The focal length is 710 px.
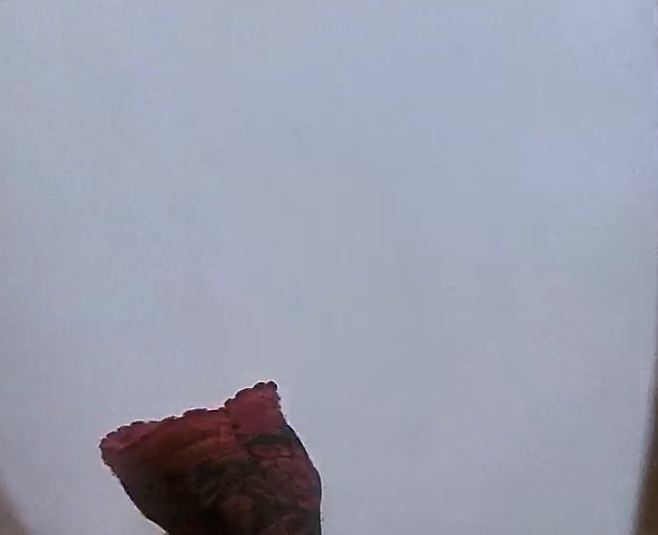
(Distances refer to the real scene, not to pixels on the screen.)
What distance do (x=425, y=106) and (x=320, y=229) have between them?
7.9 centimetres

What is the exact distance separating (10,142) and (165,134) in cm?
6.3

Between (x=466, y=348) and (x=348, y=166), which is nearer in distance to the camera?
(x=348, y=166)

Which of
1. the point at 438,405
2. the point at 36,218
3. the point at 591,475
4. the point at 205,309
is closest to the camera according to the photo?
the point at 36,218

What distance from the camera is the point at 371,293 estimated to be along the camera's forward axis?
0.332 m

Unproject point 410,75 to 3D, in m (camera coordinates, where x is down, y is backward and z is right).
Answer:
(-0.092, -0.324, 0.038)

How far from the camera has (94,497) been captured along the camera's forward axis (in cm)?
28.6

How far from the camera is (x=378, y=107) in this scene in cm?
32.0

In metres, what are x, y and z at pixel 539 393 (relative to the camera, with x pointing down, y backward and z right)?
(0.069, -0.388, 0.121)

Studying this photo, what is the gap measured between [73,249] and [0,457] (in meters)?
0.094

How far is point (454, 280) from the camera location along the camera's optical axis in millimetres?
350

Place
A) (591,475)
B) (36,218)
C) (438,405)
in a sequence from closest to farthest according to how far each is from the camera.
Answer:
(36,218)
(438,405)
(591,475)

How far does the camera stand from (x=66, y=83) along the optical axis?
0.260m

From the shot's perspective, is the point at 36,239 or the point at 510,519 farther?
the point at 510,519

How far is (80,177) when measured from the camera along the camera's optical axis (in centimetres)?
26.8

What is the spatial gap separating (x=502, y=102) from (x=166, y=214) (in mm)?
178

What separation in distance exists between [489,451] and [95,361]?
22.2 cm

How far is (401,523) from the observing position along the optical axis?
360 mm

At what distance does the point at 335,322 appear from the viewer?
1.067 ft

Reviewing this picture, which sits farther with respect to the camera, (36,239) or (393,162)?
(393,162)

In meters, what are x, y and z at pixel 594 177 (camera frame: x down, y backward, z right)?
(-0.055, -0.382, 0.151)

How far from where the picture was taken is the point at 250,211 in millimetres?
301

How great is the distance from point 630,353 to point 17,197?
36.1 centimetres
